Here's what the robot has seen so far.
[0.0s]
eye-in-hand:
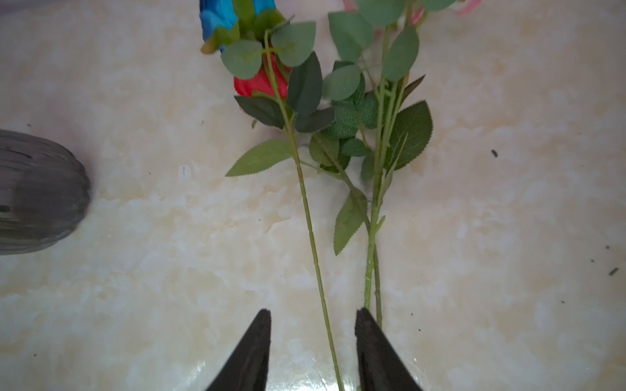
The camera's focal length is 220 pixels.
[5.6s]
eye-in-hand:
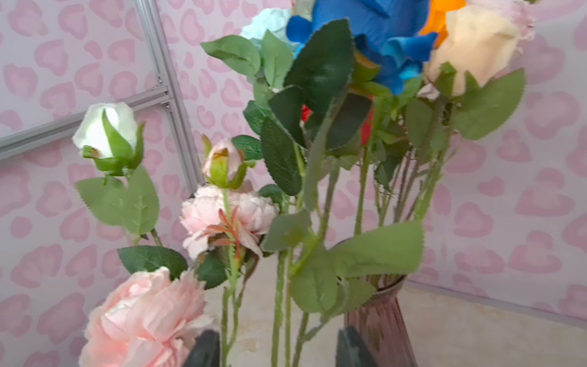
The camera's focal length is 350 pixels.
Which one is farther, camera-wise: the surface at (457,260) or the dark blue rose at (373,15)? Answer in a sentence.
The more distant is the surface at (457,260).
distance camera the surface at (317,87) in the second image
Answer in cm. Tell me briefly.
Somewhere near 16.9 centimetres.
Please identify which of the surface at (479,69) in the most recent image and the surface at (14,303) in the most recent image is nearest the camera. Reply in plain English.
The surface at (479,69) in the most recent image, it seems.
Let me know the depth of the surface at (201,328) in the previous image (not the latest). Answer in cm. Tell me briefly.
19.4 centimetres, roughly.
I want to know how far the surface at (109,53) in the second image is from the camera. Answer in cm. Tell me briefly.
70.8 centimetres, roughly.
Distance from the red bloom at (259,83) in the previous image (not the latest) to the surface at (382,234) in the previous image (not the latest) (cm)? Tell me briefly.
Around 15.5 centimetres, point to point.
